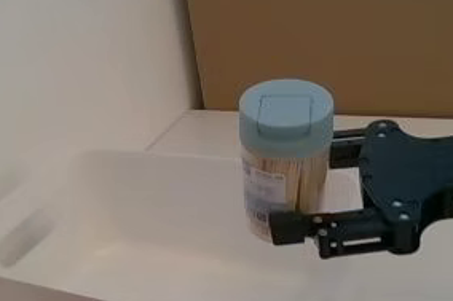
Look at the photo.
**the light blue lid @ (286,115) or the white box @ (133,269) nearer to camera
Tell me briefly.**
Should be the light blue lid.

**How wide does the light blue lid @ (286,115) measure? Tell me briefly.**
4.8 centimeters, roughly.

